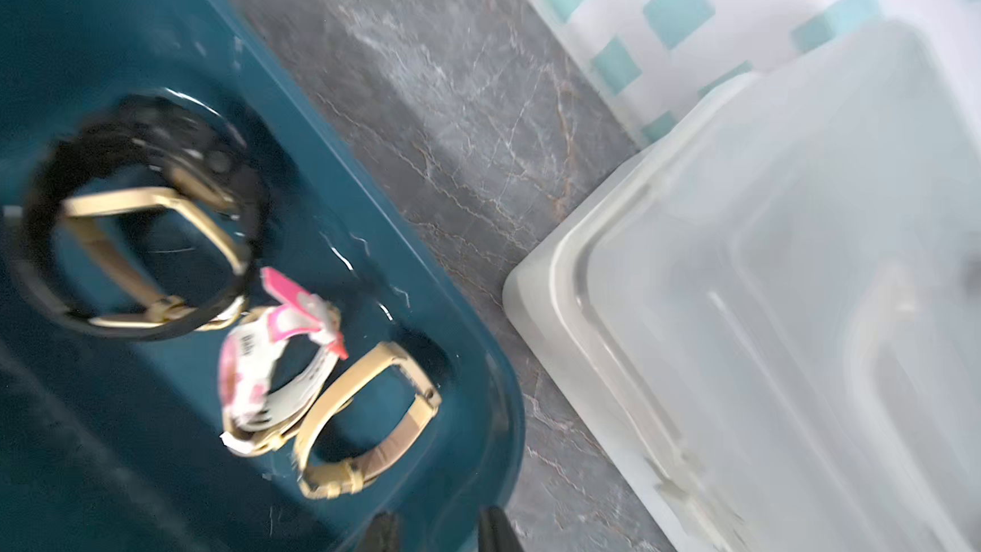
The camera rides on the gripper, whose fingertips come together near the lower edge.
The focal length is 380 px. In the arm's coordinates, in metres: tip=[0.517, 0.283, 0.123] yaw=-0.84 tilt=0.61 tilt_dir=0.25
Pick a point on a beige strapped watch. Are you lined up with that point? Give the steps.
Beige strapped watch: at (329, 480)
Spot straight below the gripper: (376, 448)
Gap right in the picture ≈ -0.023 m
Gap up in the picture ≈ -0.011 m
Picture right, in the arm's axes = (cos(yaw), sin(yaw)) = (cos(-0.84), sin(-0.84)) = (0.667, -0.745)
Picture up, in the arm's axes = (-sin(yaw), cos(yaw)) = (0.745, 0.667)
Move = gap right × picture right + gap up × picture up = -0.023 × (0.667, -0.745) + (-0.011) × (0.745, 0.667) = (-0.024, 0.010) m
New position = tip + move = (0.517, 0.283) + (-0.024, 0.010) = (0.493, 0.293) m
Distance to move = √((-0.024)² + 0.010²) = 0.026 m
Lined up (within 0.02 m)? 0.026 ≥ 0.02, so no
